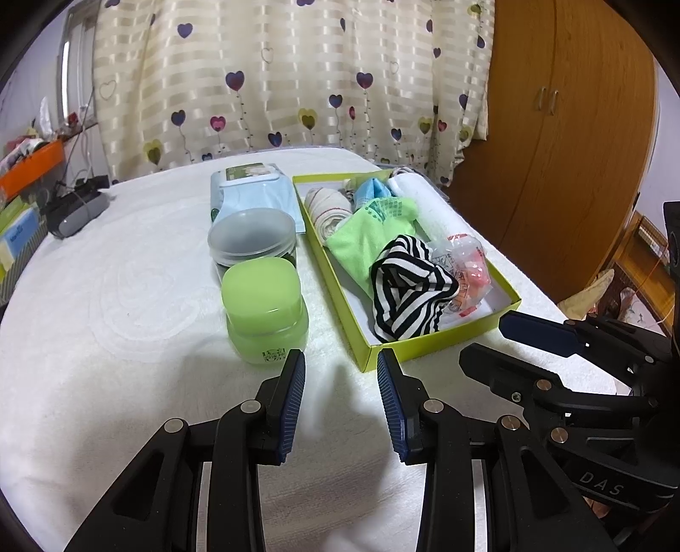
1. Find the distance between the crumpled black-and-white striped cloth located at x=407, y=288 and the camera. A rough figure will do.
173 millimeters
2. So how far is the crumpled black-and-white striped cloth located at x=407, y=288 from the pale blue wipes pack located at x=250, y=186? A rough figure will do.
175 millimeters
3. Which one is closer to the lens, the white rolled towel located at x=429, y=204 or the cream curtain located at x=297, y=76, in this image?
The white rolled towel
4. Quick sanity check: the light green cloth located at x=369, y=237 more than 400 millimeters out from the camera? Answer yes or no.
No
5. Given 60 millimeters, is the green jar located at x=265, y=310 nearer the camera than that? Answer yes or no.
No
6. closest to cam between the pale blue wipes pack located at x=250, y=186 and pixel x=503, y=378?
Pixel x=503, y=378
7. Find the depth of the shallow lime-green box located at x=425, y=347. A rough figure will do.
173 millimeters
